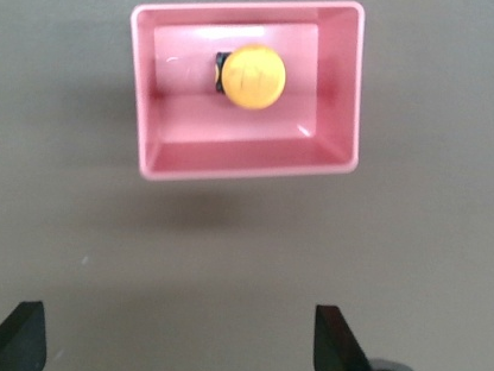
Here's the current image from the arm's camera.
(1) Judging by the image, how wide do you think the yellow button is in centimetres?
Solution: About 3.9 centimetres
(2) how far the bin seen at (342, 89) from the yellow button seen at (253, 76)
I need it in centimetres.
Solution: About 8.2 centimetres
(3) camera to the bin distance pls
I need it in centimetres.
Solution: About 32.3 centimetres
